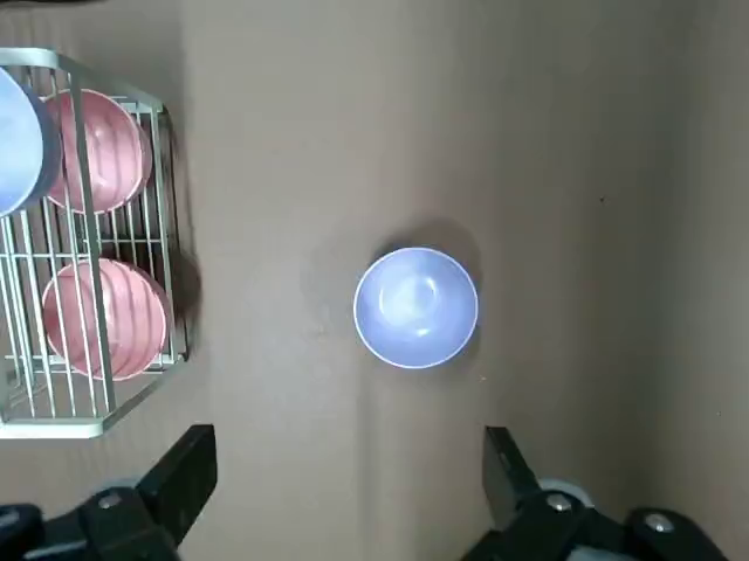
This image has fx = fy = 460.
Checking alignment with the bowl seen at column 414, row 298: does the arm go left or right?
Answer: Right.
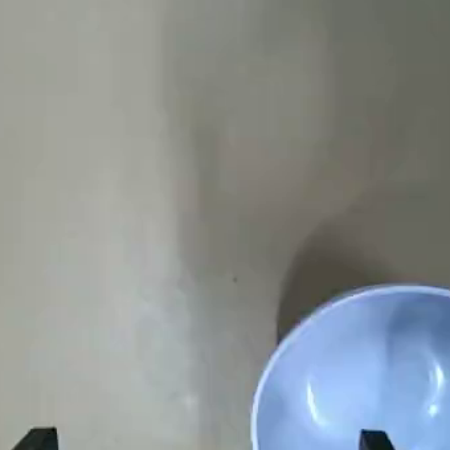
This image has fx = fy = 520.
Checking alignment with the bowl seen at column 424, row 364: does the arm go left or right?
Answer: Right.
